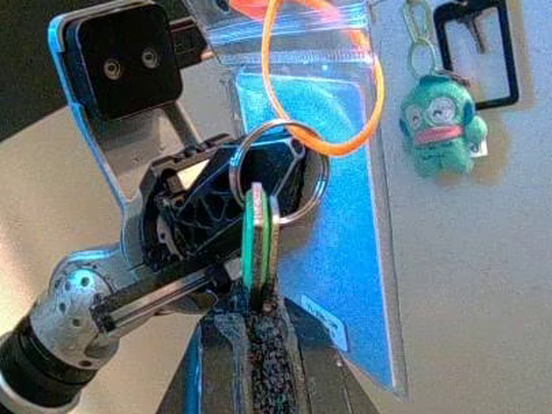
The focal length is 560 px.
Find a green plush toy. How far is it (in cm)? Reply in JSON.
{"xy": [443, 128], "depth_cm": 51.7}
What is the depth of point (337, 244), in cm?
12.5
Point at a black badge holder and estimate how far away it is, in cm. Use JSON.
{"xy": [470, 6], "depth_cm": 47.7}
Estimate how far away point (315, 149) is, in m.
0.12
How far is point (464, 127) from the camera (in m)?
0.51
